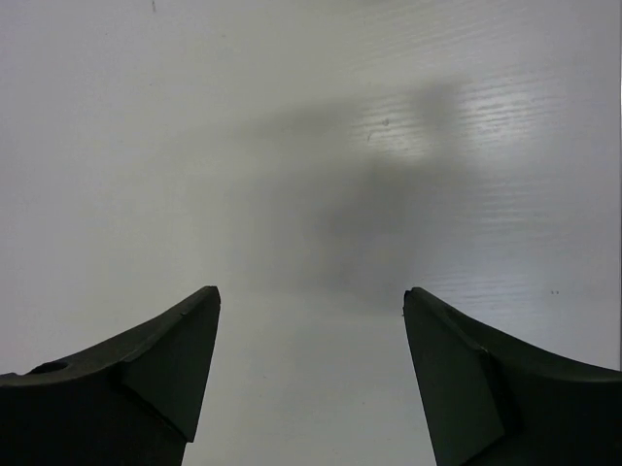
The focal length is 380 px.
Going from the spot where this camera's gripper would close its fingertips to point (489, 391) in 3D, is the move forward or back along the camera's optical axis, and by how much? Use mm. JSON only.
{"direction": "back", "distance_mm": 72}

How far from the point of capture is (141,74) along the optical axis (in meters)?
0.277

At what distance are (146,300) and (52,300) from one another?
0.115 m

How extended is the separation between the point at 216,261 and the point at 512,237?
21.3 cm

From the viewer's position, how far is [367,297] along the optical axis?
0.274 metres

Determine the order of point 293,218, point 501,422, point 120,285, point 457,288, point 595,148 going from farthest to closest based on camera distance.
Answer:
1. point 120,285
2. point 293,218
3. point 457,288
4. point 595,148
5. point 501,422

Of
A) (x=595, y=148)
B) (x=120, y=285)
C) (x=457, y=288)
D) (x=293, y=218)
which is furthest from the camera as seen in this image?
(x=120, y=285)

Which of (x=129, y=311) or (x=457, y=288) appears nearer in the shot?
(x=457, y=288)

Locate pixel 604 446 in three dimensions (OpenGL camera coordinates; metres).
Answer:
(0.039, -0.028, -0.051)

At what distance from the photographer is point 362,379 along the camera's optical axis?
0.294 meters

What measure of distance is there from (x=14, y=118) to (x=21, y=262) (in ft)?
0.451

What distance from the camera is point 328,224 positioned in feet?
0.879

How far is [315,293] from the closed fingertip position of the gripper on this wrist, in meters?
0.138

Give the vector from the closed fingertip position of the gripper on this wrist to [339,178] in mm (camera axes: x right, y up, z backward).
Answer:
(17, 62, -108)

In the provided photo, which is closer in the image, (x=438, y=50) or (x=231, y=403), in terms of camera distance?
(x=438, y=50)

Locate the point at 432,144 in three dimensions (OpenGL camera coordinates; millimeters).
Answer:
(70, 58, -234)

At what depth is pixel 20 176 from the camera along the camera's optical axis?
1.112 feet

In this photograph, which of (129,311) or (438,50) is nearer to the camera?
(438,50)

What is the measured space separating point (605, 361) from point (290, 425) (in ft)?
0.787

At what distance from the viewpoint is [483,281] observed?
0.812 ft

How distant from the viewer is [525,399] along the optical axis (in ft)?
0.210

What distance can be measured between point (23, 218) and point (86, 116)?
0.130 meters

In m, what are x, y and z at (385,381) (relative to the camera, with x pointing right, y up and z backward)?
(0.051, -0.109, -0.289)

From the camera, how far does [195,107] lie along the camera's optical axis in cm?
27.2

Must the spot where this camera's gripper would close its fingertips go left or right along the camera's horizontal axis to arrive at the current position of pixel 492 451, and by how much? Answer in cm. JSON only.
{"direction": "right", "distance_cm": 3.8}

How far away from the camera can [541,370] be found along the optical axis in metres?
0.067

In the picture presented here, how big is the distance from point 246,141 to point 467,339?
21.8cm
